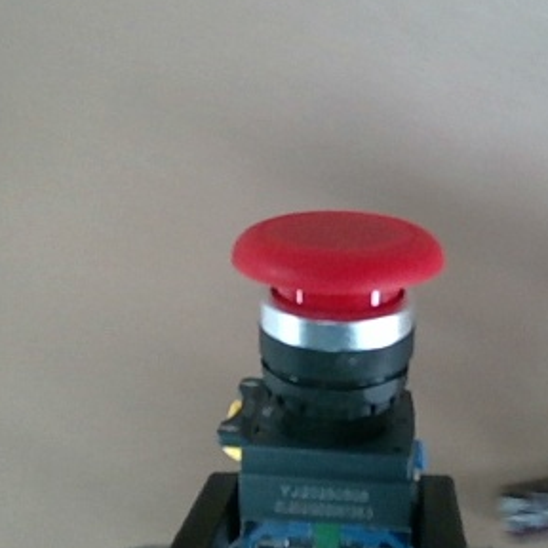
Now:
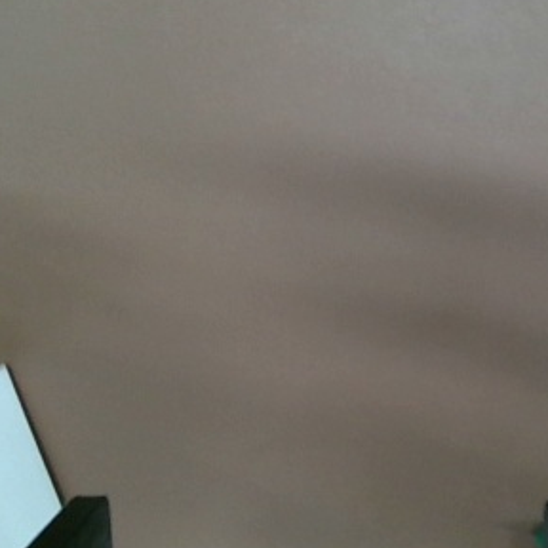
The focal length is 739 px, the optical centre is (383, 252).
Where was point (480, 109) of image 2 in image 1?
[397, 10]
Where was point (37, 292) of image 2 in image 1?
out of view
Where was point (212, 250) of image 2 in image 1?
[16, 126]
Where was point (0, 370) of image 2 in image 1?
out of view
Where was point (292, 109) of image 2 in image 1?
out of view
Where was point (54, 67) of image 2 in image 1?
out of view
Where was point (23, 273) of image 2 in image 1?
out of view
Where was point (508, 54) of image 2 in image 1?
out of view
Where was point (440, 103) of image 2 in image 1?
out of view
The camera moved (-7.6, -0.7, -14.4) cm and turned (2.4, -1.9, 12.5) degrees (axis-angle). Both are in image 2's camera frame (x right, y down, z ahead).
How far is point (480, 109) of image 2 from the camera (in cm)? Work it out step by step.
In image 1: (397, 10)
Lens distortion: small
With the camera's turn undone = (397, 10) rotated by (-2.4, 1.9, -12.5) degrees = (372, 44)
Shift in x = 372 - 480 = -108 px
Pixels from centre = 372 - 383 = -11 px
Depth = (focal length * move right - pixels from centre * move ahead) / shift = (739 * (-7.6) - (-11) * (-14.4)) / (-108) = (-5616.4 - 158.4) / (-108) = -5774.8 / (-108) = 53.5 cm
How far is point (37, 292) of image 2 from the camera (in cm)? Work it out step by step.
In image 1: out of view, so can't triangulate
Depth ~ 61.9 cm
